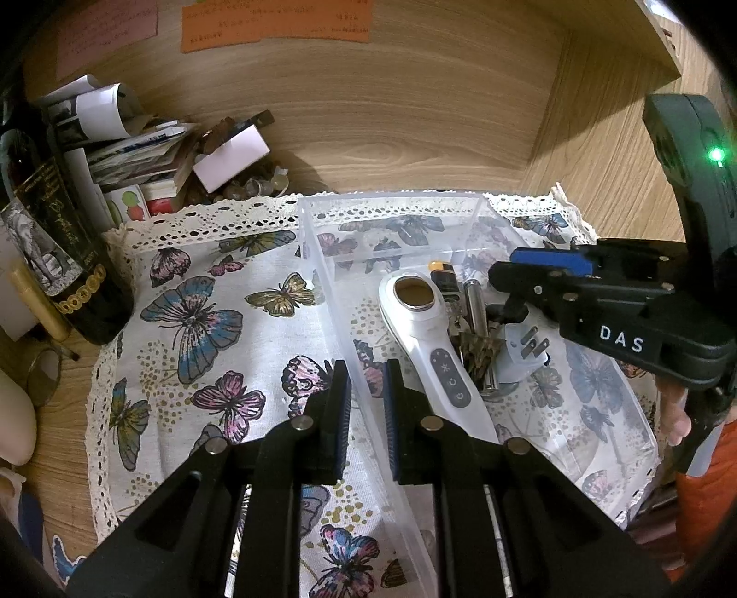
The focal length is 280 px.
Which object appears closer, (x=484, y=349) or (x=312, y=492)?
(x=312, y=492)

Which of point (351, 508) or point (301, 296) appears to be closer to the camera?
point (351, 508)

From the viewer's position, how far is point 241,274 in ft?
0.736

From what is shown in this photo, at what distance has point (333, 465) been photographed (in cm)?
6.5

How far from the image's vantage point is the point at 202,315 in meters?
0.193

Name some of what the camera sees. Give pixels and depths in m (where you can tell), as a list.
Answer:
- white plug [525, 354]: 0.175 m
- metal cylinder [476, 307]: 0.207 m
- battery [442, 276]: 0.241 m
- butterfly cloth [198, 321]: 0.189 m
- clear plastic bin [322, 257]

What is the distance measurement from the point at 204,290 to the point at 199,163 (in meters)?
0.120

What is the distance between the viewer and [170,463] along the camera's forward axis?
0.391 feet

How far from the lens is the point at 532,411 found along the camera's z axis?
0.578 ft

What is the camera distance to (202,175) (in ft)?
0.701

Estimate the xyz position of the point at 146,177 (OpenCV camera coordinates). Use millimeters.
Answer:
(-186, -101, 166)

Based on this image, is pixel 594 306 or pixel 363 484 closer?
pixel 594 306

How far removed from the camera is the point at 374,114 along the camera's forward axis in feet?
0.974

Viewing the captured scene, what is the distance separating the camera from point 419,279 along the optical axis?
19.7 centimetres

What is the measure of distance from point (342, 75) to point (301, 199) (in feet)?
0.645

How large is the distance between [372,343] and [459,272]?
0.120m

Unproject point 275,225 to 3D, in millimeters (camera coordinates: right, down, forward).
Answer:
(-88, -68, 252)

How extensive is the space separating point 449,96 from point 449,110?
21mm
